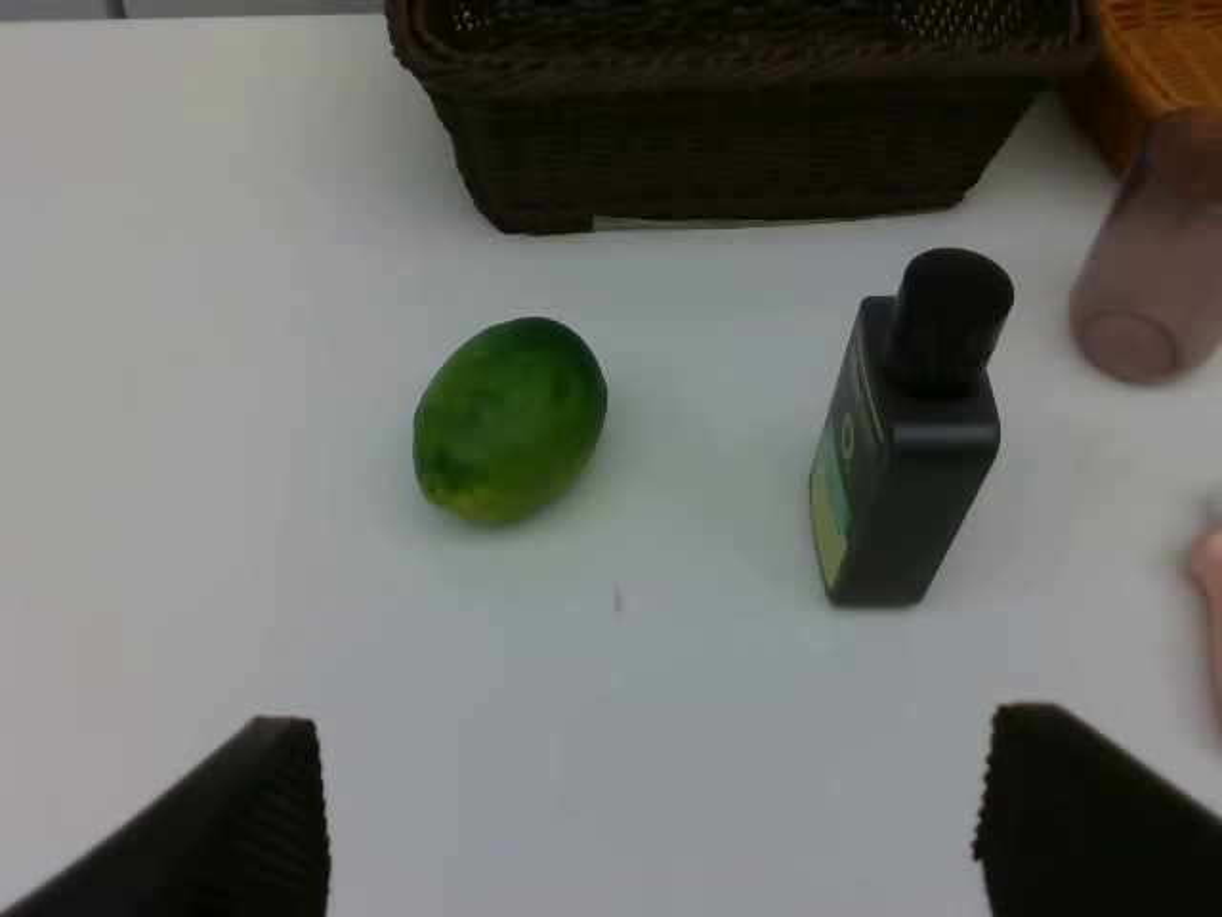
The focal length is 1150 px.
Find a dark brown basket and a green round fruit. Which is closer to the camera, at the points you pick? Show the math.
Dark brown basket: pixel (726, 115), depth ≈ 47.2 cm
Green round fruit: pixel (510, 419), depth ≈ 39.2 cm
Compare the depths: 39.2 < 47.2
Answer: green round fruit
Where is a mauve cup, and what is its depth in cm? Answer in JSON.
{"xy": [1150, 255], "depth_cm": 45.4}
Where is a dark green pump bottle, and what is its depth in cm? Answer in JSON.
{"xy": [915, 436], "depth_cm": 34.4}
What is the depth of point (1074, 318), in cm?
51.1
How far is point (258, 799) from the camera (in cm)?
10.3
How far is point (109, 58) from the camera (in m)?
0.585
